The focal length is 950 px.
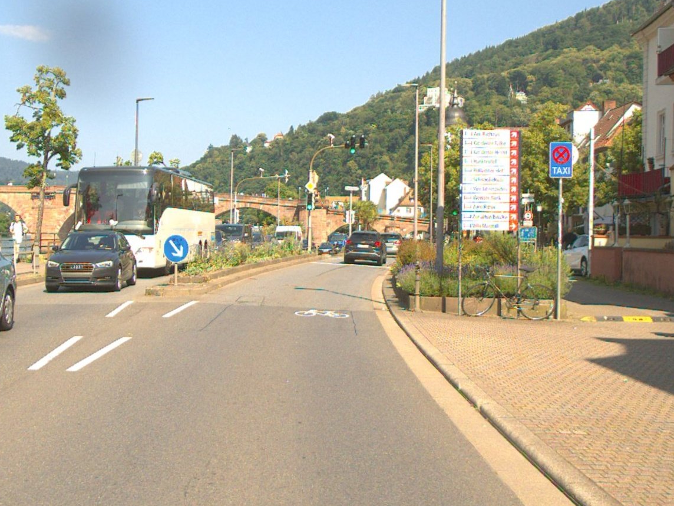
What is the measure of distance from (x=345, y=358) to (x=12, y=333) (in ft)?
17.0

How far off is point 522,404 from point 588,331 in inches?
286

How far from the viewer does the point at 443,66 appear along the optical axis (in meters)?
18.8

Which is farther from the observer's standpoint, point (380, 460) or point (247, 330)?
point (247, 330)

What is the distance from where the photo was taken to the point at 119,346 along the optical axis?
12.0 metres

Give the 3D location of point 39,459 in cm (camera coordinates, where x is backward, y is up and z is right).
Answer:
(-623, -131, -198)

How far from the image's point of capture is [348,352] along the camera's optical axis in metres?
12.1

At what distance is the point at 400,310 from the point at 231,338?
5390 mm

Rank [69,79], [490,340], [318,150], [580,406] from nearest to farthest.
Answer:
[580,406] < [490,340] < [69,79] < [318,150]

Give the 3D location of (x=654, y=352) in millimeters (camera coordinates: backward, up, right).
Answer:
(-12675, -1216, 4070)

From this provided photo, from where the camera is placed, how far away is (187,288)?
20389 millimetres

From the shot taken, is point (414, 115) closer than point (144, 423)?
No

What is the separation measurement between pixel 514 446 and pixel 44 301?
46.3 feet

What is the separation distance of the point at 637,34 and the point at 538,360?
125 ft

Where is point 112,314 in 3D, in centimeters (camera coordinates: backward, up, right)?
(-1629, -101, -389)

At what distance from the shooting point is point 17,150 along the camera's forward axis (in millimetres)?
35087

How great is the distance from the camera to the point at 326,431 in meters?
7.30

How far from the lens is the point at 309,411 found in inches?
317

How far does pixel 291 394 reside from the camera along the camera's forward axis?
29.0ft

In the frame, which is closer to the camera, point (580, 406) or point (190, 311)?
point (580, 406)

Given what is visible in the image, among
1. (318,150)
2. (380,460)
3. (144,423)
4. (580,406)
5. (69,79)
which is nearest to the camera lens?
(380,460)

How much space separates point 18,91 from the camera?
35034 mm

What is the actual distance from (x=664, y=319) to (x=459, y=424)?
37.3 ft
